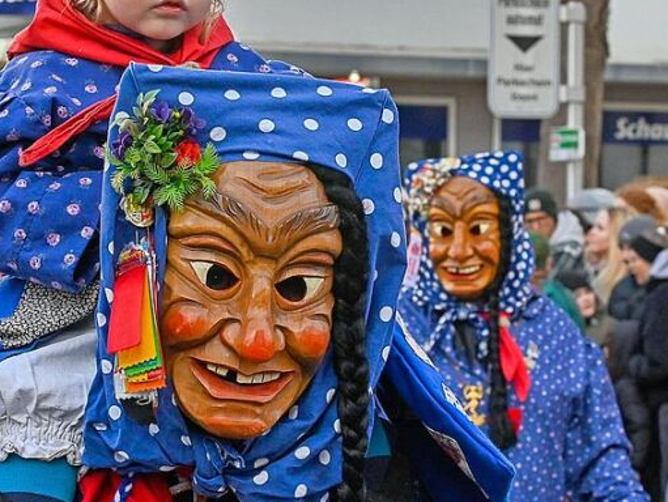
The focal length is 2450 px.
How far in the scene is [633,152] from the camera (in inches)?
1018

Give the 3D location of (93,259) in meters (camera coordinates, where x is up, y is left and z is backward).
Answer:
(-0.01, 0.29, -2.91)

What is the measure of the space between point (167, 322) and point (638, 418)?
10.1m

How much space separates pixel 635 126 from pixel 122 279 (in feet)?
76.6

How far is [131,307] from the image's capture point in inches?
107

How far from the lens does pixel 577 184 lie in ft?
52.7

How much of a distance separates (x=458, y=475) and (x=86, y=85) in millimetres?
674

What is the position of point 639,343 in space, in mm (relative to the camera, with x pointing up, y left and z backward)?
(-473, -1571, -12564)

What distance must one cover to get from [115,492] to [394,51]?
21934 mm

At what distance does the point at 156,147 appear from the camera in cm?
271

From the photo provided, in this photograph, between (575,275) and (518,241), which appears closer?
(518,241)

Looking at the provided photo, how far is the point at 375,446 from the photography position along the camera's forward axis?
3.00 metres

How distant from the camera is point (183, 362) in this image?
275 cm

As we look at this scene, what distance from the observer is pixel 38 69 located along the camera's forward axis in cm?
305

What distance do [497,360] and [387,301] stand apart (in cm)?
366

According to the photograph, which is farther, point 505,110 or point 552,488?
point 505,110

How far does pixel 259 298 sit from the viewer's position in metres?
2.74

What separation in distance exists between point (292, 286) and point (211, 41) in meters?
0.54

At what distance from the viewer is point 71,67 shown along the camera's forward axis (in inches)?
121

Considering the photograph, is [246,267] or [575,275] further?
[575,275]

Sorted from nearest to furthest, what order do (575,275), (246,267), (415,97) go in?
1. (246,267)
2. (575,275)
3. (415,97)

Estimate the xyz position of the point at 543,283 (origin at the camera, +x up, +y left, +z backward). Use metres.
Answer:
(-0.16, -1.07, -12.51)

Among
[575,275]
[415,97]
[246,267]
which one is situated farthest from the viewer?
[415,97]
